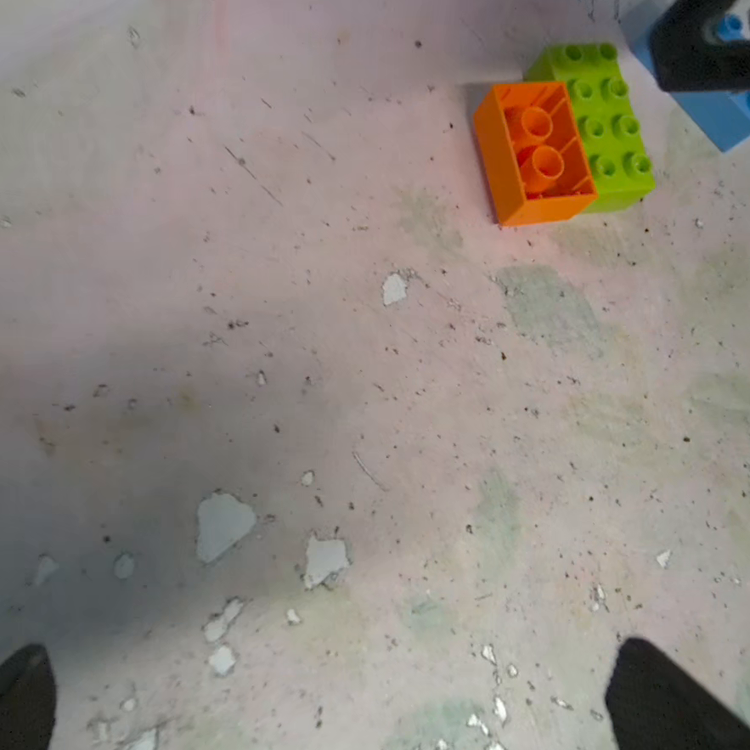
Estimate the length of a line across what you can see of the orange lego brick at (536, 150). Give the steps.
Actual size ≈ 3.9 cm
Opposite edges: (483, 165), (580, 139)
Size in the image = √((580 - 483)² + (165 - 139)²) = 100 px
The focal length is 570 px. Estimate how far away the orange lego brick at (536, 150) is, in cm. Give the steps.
Depth = focal length · actual size / size in the image = 570 · 3.9 / 100 = 22.2 cm
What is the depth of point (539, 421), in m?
0.21
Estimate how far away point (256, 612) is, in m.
0.18
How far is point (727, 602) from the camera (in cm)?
21.2
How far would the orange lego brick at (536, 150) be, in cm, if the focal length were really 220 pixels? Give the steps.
Depth = focal length · actual size / size in the image = 220 · 3.9 / 100 = 8.6 cm
